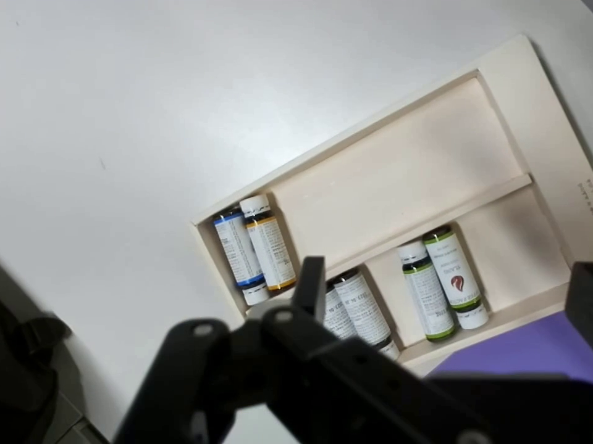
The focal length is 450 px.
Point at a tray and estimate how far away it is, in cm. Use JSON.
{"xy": [542, 123], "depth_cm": 30.3}
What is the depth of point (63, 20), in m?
0.38
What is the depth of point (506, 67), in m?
0.30
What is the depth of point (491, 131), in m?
0.33
